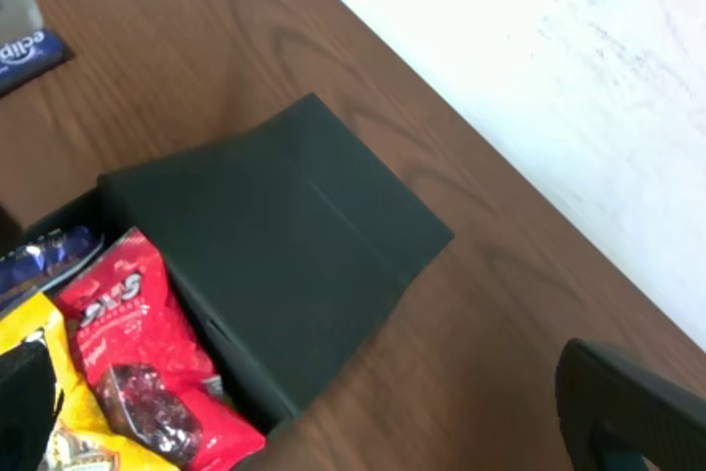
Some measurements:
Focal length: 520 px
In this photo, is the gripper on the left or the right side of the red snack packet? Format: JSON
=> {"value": "right"}
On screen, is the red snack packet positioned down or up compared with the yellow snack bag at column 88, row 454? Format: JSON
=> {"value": "up"}
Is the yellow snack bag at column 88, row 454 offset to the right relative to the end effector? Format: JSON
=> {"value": false}
